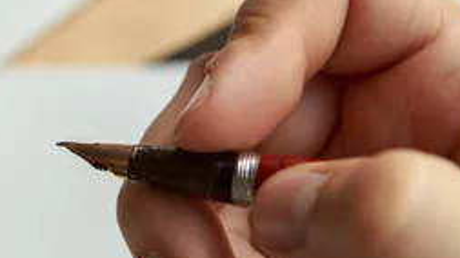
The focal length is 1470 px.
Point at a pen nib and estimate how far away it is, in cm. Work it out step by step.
Pixel: (102, 157)
Edges: (57, 144), (128, 164)
Span in the image = sqrt((128 - 57)^2 + (164 - 144)^2) = 74 px
Actual span ≈ 1.3 cm
Distance = focal length * actual span / span in the image = 1470 * 1.3 / 74 = 25.8 cm
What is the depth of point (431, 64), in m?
0.29
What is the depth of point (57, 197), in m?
0.35
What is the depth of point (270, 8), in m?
0.28
